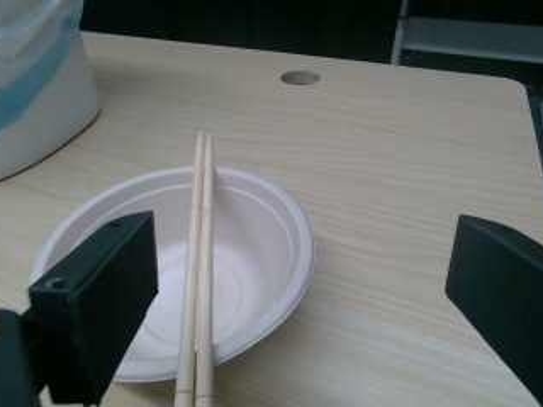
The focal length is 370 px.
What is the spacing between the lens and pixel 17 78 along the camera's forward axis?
255 mm

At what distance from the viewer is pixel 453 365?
17.1 cm

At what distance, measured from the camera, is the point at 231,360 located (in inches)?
6.93

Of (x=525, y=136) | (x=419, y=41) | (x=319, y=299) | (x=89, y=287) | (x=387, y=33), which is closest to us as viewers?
(x=89, y=287)

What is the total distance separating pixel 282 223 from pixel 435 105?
0.269 meters

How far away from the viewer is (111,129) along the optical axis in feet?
1.197

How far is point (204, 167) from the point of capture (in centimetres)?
22.2

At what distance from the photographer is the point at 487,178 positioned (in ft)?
0.940

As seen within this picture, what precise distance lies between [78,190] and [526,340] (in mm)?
297

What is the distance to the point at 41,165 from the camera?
1.036 ft

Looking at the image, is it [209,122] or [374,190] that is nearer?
[374,190]

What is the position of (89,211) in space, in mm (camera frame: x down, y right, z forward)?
(4, -100, 199)

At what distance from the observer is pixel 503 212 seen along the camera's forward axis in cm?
25.5

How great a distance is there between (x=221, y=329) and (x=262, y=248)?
52mm

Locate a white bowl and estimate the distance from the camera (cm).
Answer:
[263,255], 21.7 cm

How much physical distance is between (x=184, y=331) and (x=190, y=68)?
1.416 ft

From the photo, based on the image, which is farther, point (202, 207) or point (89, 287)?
point (202, 207)

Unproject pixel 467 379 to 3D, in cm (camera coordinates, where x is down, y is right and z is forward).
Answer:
(7.9, 8.8, 16.6)
